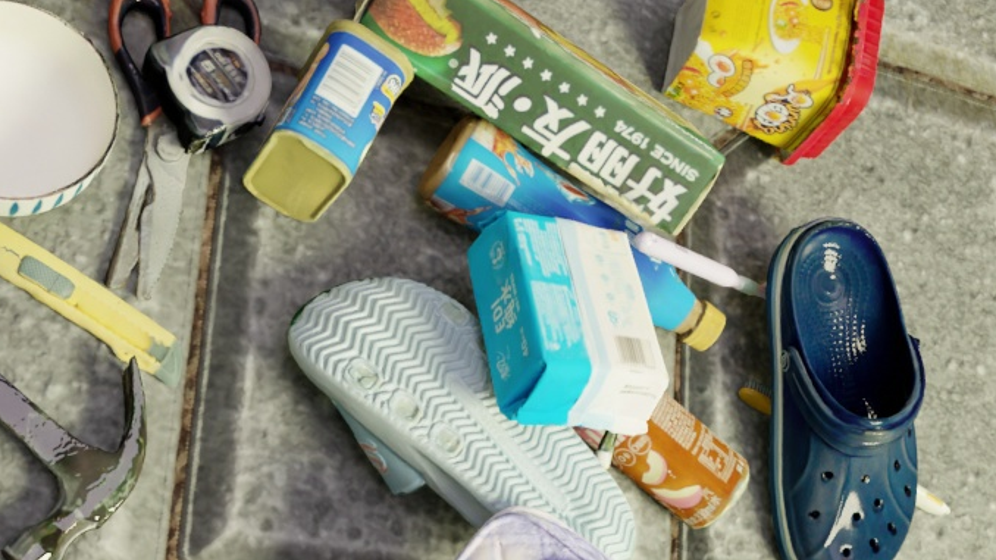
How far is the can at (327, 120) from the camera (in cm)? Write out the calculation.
Edges: (379, 36), (275, 210)
Actual span ≈ 12.0 cm
Span in pixels = √((379 - 275)² + (210 - 36)²) = 203 px
Focal length ≈ 1350 px
Distance = focal length · actual span / span in pixels = 1350 · 12.0 / 203 = 79.8 cm
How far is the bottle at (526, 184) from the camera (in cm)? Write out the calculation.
Edges: (437, 150), (723, 329)
Actual span ≈ 21.9 cm
Span in pixels = √((723 - 437)² + (329 - 150)²) = 337 px
Distance = focal length · actual span / span in pixels = 1350 · 21.9 / 337 = 87.7 cm
